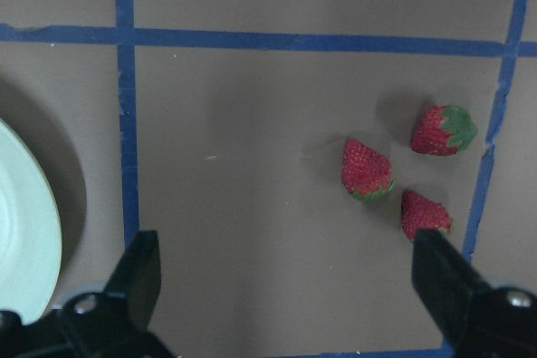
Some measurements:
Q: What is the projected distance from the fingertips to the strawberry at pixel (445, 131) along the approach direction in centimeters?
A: 9.8
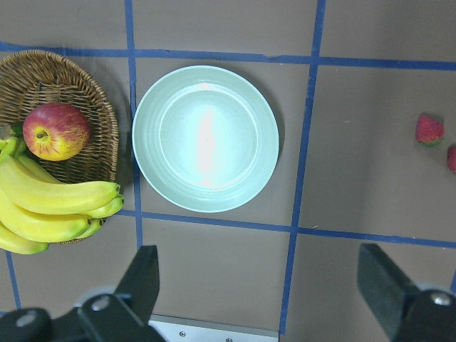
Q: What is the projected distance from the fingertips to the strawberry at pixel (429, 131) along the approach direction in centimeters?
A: 25.8
